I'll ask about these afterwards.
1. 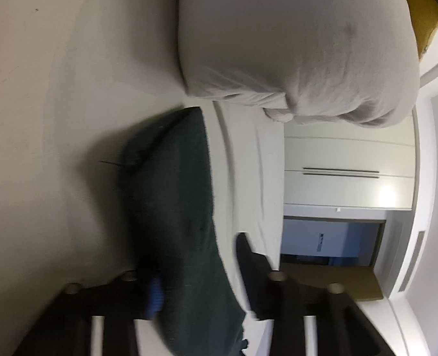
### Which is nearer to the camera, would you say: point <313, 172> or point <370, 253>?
Point <313, 172> is closer to the camera.

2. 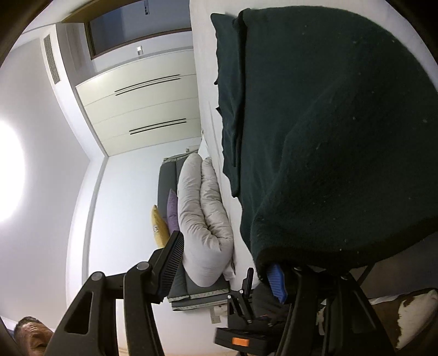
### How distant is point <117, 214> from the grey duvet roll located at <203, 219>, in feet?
approx 6.0 ft

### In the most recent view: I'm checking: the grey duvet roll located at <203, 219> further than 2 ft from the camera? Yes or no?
yes

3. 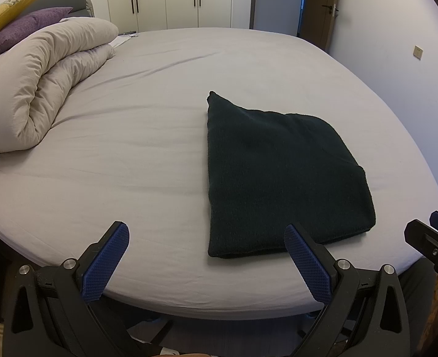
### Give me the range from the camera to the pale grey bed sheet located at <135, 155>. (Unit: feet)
It's 1.2 ft away.

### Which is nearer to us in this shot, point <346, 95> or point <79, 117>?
I'd say point <79, 117>.

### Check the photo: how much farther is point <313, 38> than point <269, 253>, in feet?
Roughly 6.1 ft farther from the camera.

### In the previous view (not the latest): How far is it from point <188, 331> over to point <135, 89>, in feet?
My estimate is 11.3 ft.

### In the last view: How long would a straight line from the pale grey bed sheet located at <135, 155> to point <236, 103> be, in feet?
Just about 0.9 ft.

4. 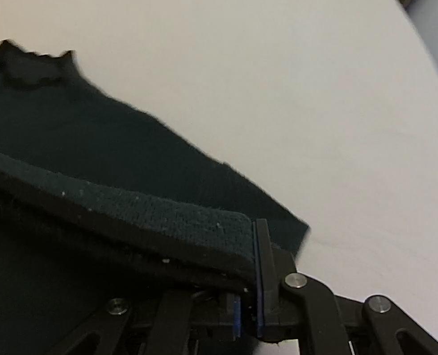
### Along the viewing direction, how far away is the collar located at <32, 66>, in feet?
Around 0.6 ft.

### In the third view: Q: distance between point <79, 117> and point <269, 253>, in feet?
Estimated: 2.0 ft.

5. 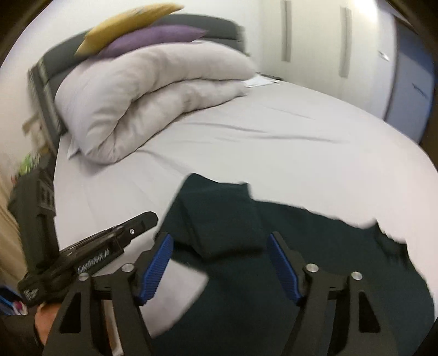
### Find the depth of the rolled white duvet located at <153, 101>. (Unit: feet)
Maybe 1.6 ft.

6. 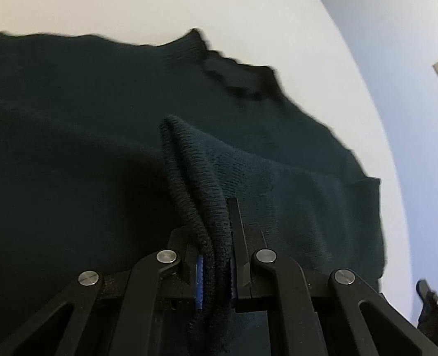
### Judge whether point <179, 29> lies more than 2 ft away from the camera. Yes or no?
no

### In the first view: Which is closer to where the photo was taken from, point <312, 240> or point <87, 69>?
Going with point <87, 69>.

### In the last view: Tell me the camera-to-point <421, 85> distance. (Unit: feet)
Point <421, 85> sits about 3.8 ft away.

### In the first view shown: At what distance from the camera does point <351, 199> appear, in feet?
Close to 7.7 ft.

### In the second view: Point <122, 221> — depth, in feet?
Maybe 6.9 ft.

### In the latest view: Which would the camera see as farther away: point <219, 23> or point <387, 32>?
Looks like point <387, 32>.

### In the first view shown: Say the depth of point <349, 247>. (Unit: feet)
About 10.5 ft.

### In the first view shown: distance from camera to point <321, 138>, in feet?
It's roughly 7.9 ft from the lens.

